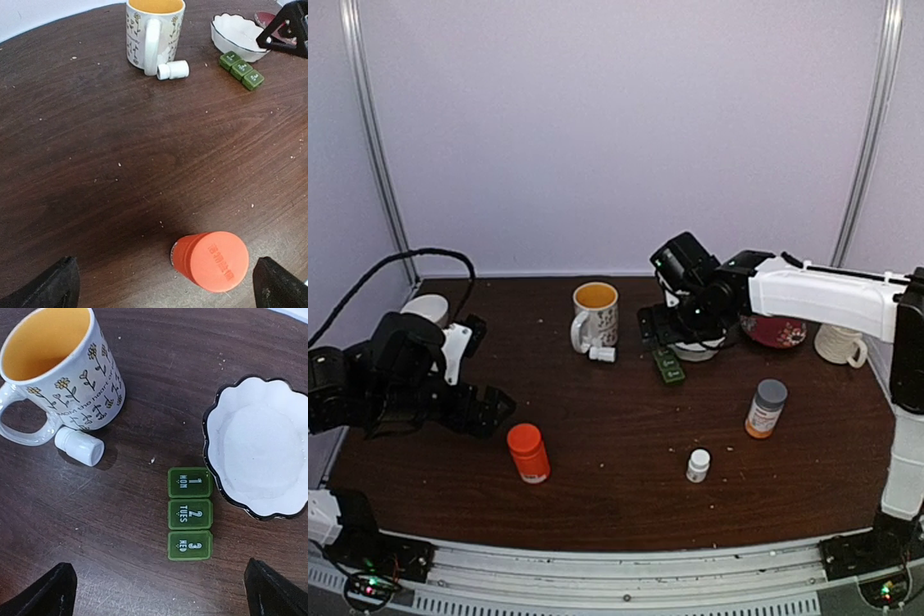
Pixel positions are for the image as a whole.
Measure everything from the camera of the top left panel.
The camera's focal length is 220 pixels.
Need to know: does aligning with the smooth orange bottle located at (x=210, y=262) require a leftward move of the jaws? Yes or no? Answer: No.
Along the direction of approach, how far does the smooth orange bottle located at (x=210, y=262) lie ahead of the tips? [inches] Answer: 1.8 in.
